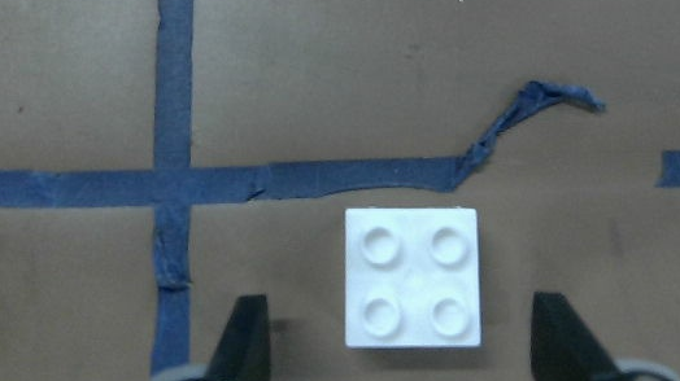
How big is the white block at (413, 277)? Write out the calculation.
Real size ~ 3.1 cm
Edges: (413, 209), (413, 346)
Apparent size = 346 - 209 = 137 px
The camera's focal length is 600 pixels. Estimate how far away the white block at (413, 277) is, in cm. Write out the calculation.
Depth = focal length * real size / apparent size = 600 * 3.1 / 137 = 13.6 cm
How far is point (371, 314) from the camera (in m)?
0.14
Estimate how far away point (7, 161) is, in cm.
16.6
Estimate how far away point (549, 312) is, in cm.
13.9
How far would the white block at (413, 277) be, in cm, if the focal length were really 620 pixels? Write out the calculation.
Depth = focal length * real size / apparent size = 620 * 3.1 / 137 = 14.0 cm
